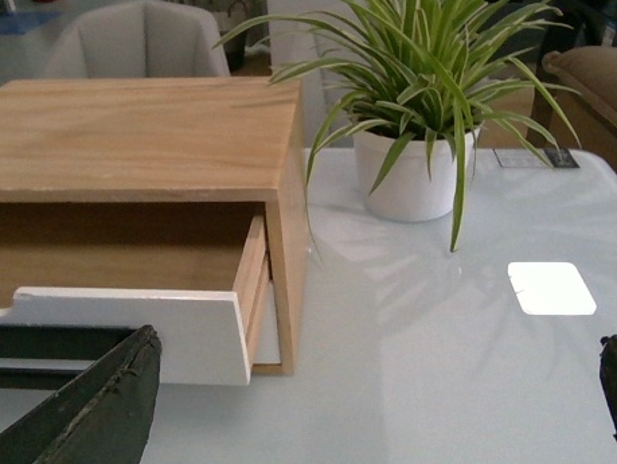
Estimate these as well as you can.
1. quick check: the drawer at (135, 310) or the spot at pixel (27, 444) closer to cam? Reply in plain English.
Out of the drawer at (135, 310) and the spot at pixel (27, 444), closest to the camera is the spot at pixel (27, 444).
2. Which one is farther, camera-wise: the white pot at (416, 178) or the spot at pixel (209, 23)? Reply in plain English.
Ranking the white pot at (416, 178) and the spot at pixel (209, 23) by depth, the farther comes out as the spot at pixel (209, 23).
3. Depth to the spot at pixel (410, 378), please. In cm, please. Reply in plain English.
From the viewpoint of this photo, the spot at pixel (410, 378) is 51.5 centimeters away.
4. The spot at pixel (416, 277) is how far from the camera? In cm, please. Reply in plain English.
The camera sees the spot at pixel (416, 277) at a depth of 64.5 centimeters.
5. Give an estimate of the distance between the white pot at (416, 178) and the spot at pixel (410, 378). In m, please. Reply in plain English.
The direct distance between the white pot at (416, 178) and the spot at pixel (410, 378) works out to 0.269 meters.
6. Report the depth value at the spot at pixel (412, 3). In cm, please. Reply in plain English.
From where the picture was taken, the spot at pixel (412, 3) is about 59.8 centimeters away.
